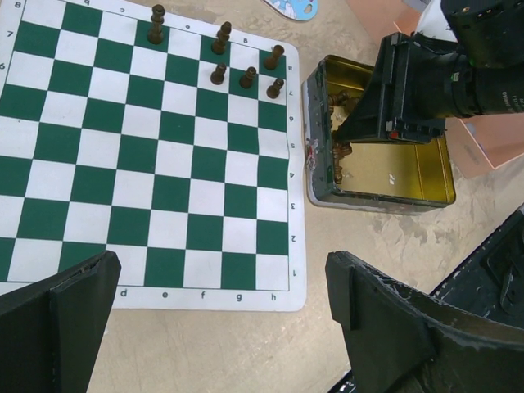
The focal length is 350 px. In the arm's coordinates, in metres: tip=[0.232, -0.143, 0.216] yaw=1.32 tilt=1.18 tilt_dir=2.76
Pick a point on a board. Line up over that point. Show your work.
Board: at (132, 160)
Going straight down, the gripper lands at: (169, 293)
Gap right in the image ~ -0.047 m
Gap up in the image ~ 0.127 m
Image right, in the arm's axes = (cos(yaw), sin(yaw)) = (cos(1.32), sin(1.32)) = (0.248, 0.969)
Image up, in the arm's axes = (-sin(yaw), cos(yaw)) = (-0.969, 0.248)
Move = gap right * image right + gap up * image up = -0.047 * (0.248, 0.969) + 0.127 * (-0.969, 0.248) = (-0.135, -0.014) m
Goal = tip + move = (0.232, -0.143) + (-0.135, -0.014) = (0.097, -0.157) m
Distance to move = sqrt((-0.135)**2 + (-0.014)**2) = 0.136 m
Already lined up (within 0.02 m)? 0.136 >= 0.02, so no
